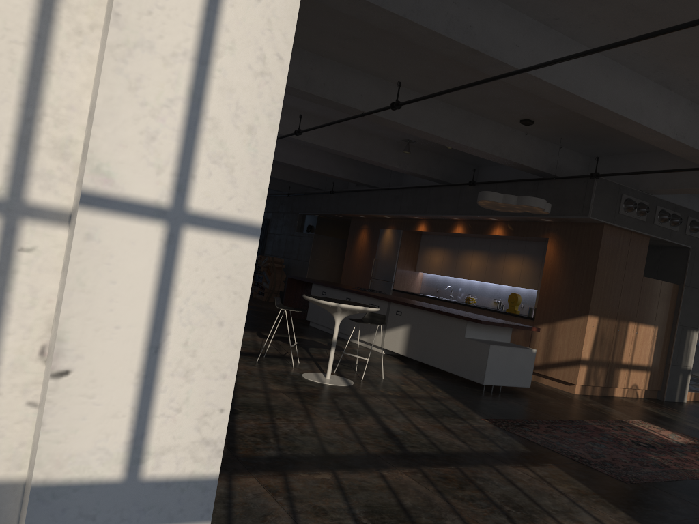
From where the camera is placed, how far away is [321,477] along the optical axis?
388 cm

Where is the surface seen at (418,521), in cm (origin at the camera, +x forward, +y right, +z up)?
(344, 25, -140)

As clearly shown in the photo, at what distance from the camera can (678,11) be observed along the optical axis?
5111 mm

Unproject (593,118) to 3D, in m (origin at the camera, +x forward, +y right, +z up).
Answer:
(6.76, 2.44, 1.75)

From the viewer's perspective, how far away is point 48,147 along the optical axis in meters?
1.34

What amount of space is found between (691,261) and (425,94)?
568 centimetres

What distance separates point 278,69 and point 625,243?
30.5 feet

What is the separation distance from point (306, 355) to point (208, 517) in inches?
288

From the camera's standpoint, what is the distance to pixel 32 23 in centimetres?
131

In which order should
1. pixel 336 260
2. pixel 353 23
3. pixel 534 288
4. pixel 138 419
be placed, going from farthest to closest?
pixel 336 260 → pixel 534 288 → pixel 353 23 → pixel 138 419

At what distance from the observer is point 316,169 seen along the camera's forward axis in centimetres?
1417

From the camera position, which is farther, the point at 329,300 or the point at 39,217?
the point at 329,300

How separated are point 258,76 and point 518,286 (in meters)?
10.5

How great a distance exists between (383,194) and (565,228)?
519cm

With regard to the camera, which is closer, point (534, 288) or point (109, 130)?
point (109, 130)

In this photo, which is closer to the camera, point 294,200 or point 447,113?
point 447,113

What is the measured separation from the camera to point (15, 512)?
1.38 meters

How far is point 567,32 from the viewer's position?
586 cm

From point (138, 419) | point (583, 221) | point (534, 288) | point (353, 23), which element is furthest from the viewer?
point (534, 288)

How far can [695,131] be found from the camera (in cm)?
720

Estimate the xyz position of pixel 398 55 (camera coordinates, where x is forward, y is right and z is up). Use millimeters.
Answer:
(7242, 282, 2632)

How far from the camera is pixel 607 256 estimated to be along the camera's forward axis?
9.52 m

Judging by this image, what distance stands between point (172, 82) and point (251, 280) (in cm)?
48
